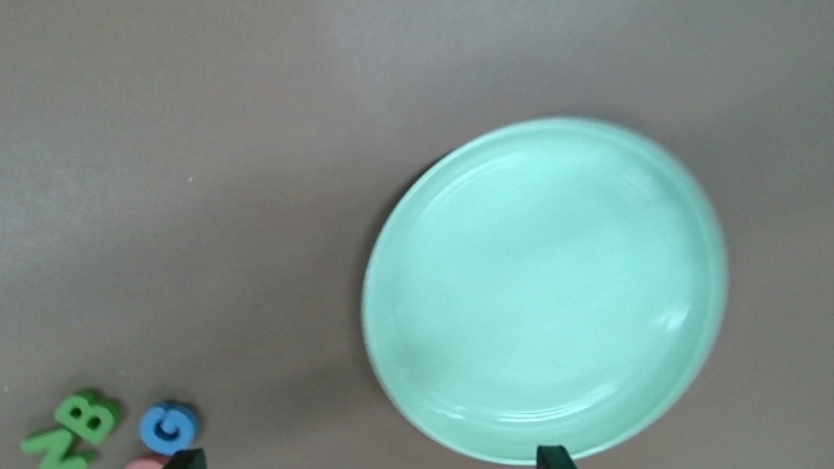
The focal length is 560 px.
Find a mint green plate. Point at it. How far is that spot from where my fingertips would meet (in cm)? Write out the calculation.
Where the fingertips would meet: pixel (372, 456), depth ≈ 16.4 cm
Mint green plate: pixel (546, 286), depth ≈ 32.5 cm
Ahead = object depth - fingertip depth = 32.5 - 16.4 = 16.1 cm
Right of the fingertips ≈ 9.1 cm
Down from the fingertips ≈ -4.1 cm
Total distance = √(ahead² + right² + down²) = √(16.1² + 9.1² + (-4.1)²) = 18.9 cm
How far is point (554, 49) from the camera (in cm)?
29.7
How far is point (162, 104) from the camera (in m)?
0.294
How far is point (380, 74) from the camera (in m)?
0.296
